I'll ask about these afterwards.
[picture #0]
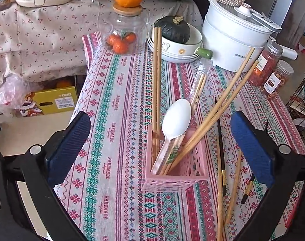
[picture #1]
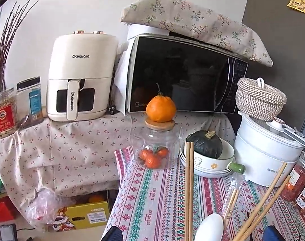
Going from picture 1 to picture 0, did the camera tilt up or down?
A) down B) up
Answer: A
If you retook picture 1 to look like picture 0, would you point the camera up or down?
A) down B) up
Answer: A
